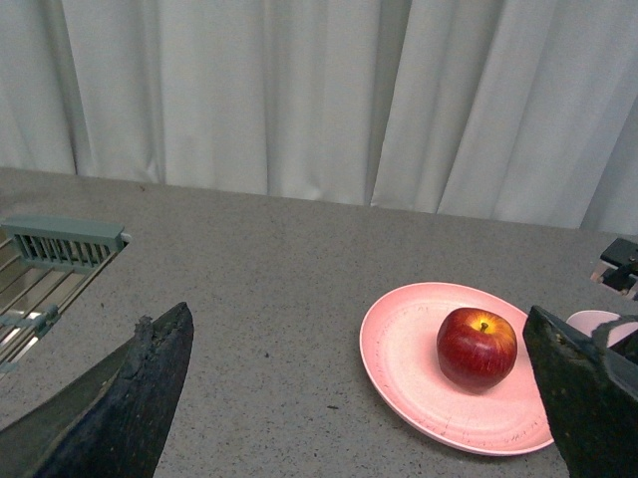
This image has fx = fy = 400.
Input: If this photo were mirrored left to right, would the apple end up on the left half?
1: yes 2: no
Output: 1
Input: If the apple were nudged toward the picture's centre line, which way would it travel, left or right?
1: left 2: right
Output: 1
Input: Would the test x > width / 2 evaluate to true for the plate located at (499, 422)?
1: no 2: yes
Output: 2
